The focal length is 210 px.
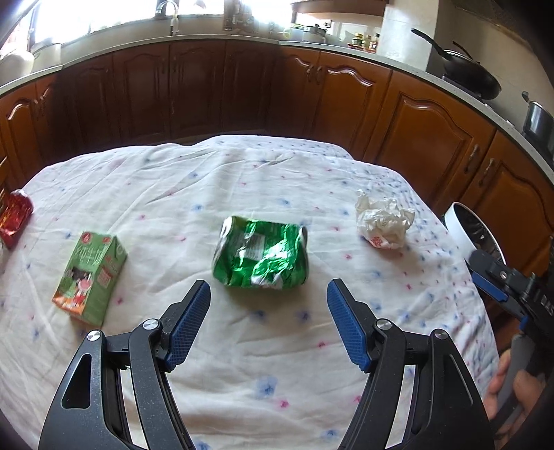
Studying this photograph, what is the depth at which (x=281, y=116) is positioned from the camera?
130.5 cm

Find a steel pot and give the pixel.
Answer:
(538, 118)

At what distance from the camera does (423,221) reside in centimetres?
29.5

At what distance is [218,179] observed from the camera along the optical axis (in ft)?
0.934

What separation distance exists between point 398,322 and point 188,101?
4.838 ft

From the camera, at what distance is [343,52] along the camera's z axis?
69.5 cm

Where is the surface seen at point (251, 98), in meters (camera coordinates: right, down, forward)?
(-0.109, -0.912, 1.320)

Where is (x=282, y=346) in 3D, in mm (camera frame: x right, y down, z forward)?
(13, 95, 151)

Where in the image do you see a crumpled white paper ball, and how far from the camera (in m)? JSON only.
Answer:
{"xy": [383, 222], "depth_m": 0.215}

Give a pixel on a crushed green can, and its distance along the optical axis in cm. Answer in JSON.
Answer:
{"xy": [261, 253], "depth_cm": 18.3}

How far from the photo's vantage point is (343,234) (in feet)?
0.816

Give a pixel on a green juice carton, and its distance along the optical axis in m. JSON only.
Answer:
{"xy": [90, 279], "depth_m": 0.131}

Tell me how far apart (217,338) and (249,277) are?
5.7cm

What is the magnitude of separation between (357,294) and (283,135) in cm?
136.7

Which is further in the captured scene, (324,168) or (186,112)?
(186,112)

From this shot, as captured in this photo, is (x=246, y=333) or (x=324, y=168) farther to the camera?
(x=324, y=168)

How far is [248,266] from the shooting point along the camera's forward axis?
0.169 metres

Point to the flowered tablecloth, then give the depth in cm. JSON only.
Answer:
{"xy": [242, 346], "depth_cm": 14.7}

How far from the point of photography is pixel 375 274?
211mm

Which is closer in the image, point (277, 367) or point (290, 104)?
point (277, 367)

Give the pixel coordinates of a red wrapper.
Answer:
(14, 218)

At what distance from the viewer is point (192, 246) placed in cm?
20.5

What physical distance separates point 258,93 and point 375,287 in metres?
1.518
